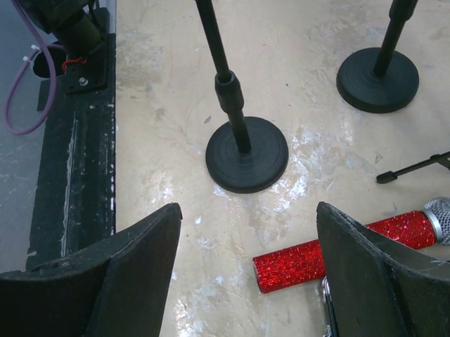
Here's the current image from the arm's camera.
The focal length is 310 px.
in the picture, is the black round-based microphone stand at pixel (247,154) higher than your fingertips Yep.
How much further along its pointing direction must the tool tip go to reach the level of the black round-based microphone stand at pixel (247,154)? Approximately 202 millimeters.
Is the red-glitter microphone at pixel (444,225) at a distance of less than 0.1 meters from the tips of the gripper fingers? Nope.
